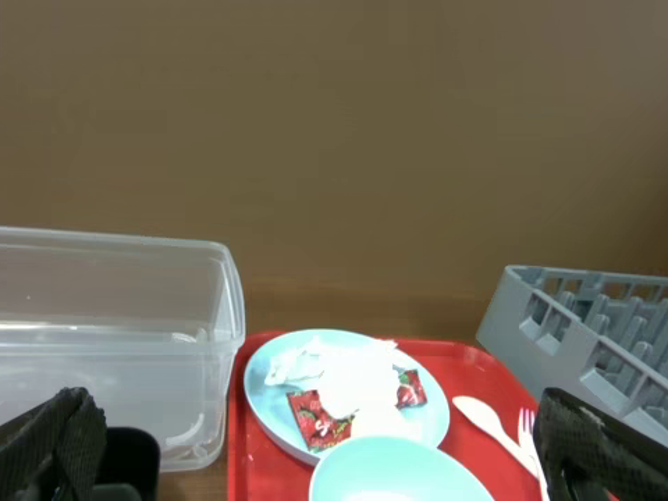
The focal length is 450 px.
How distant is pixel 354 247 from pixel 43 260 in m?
0.390

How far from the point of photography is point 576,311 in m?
0.621

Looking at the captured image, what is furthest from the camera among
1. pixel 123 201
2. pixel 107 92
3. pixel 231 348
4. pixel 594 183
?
pixel 594 183

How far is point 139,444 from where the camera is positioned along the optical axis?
285 millimetres

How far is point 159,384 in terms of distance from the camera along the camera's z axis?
11.28 inches

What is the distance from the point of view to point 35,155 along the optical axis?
0.521 m

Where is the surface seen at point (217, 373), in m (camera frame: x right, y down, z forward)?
(-0.078, 0.082, 0.298)

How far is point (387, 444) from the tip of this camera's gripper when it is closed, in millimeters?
244

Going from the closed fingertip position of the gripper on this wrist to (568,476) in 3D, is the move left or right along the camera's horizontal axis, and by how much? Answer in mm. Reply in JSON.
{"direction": "right", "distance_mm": 47}

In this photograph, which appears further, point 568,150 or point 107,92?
point 568,150

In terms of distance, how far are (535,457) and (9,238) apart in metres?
0.493

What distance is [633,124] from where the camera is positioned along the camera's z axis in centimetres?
67.8

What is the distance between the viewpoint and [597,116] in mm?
660

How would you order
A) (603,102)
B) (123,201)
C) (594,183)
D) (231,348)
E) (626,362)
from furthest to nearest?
(594,183), (603,102), (123,201), (626,362), (231,348)

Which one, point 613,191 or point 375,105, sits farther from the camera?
point 613,191

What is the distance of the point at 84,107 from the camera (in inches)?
20.18

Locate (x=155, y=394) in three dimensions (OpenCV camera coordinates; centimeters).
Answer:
(-11.7, 9.4, 28.9)

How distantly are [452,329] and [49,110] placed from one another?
22.05 inches

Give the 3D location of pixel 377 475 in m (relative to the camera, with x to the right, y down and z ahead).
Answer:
(0.030, 0.155, 0.311)

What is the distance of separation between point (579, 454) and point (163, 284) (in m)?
0.419

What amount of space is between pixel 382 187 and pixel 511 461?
0.373m

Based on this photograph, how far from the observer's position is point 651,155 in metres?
0.706

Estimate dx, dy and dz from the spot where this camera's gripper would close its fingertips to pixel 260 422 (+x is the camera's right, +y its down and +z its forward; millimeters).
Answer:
(-53, 100, 254)

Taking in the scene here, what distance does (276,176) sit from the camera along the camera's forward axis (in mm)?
594

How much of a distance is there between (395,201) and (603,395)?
0.345 m

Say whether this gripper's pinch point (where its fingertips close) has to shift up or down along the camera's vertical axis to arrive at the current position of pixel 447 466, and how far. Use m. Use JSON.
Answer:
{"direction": "down", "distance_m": 0.112}
